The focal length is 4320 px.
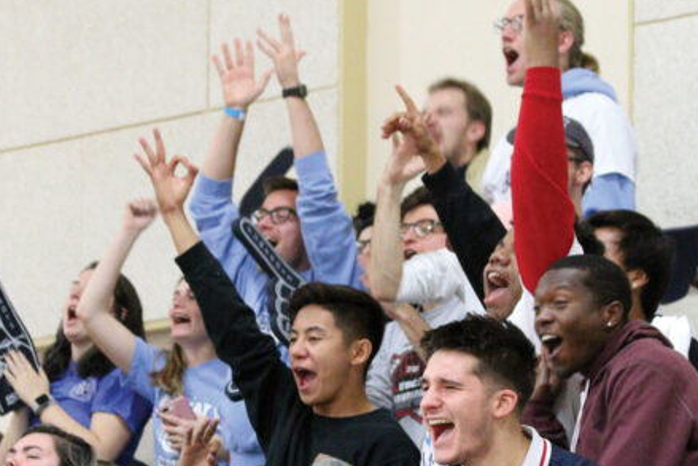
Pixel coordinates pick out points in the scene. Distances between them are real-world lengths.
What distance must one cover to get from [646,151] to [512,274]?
6291 mm

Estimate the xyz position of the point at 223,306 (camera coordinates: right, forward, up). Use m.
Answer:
(-0.33, 11.40, -0.19)

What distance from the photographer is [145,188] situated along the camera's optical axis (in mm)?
20011

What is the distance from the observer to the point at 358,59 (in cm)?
1898

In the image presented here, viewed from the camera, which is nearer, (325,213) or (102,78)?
(325,213)

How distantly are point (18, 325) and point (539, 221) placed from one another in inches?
272

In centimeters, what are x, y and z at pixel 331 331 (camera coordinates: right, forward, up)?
(-4, 1106, -25)

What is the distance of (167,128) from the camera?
19874mm

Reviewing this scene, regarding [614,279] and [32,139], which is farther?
[32,139]

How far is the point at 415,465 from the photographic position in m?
10.9

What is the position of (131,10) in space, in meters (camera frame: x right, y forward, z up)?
(-1.02, 20.33, 1.04)

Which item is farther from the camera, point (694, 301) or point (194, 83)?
point (194, 83)

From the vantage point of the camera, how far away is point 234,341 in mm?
11305

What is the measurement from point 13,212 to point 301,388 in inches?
388

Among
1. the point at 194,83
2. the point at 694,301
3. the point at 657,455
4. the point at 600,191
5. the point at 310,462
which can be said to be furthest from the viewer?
the point at 194,83

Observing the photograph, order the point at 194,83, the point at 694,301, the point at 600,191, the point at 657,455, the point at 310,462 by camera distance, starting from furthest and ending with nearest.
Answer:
1. the point at 194,83
2. the point at 694,301
3. the point at 600,191
4. the point at 310,462
5. the point at 657,455

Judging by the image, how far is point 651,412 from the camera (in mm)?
9183

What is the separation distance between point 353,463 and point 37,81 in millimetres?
10289

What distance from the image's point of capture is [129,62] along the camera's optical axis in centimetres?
2029

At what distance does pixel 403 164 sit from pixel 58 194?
8397mm

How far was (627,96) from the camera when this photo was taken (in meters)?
17.2

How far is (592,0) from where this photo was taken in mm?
17650

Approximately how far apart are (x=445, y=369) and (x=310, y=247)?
541 cm
